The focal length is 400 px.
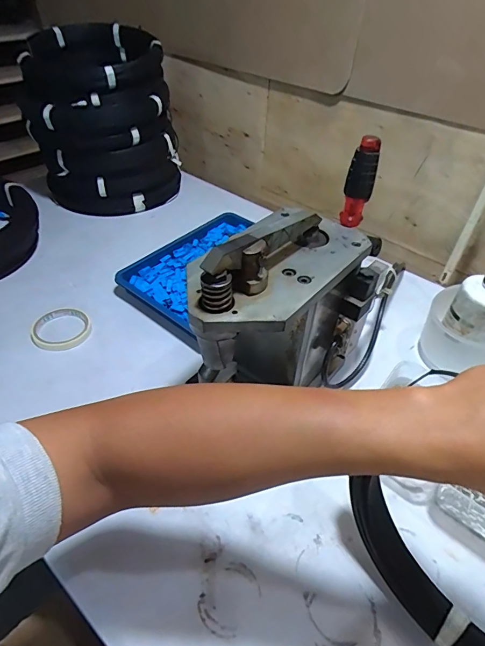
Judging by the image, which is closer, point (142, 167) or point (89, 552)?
point (89, 552)

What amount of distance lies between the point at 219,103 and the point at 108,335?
69.8 centimetres

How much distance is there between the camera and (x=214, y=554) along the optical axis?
1.422 feet

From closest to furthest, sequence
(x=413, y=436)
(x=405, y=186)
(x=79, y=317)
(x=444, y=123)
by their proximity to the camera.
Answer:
(x=413, y=436)
(x=79, y=317)
(x=444, y=123)
(x=405, y=186)

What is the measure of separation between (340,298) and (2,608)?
22.77 inches

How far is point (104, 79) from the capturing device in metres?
0.703

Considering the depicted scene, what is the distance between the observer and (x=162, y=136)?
861 millimetres

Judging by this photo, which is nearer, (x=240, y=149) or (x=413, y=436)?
(x=413, y=436)

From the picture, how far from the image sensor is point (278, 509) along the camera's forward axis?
0.471m

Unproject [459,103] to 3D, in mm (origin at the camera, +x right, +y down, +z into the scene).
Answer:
(383, -387, 710)

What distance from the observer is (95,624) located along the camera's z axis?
15.12 inches

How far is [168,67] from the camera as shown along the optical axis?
1.043m

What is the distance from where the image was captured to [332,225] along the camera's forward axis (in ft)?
1.668

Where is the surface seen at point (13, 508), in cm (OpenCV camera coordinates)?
(-12.9, 10.4, 22.6)

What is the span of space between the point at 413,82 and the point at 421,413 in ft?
2.376

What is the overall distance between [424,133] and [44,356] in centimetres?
79.0

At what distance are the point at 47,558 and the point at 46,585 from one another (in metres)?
0.163

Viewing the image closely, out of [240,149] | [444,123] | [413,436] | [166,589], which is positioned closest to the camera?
[413,436]

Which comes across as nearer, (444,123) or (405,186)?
(444,123)

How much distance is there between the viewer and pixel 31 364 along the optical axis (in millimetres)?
622

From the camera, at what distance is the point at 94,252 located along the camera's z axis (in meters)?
0.804

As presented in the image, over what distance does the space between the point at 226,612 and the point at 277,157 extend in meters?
0.929

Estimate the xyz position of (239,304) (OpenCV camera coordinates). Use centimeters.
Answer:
(-0.3, -1.8, 39.8)
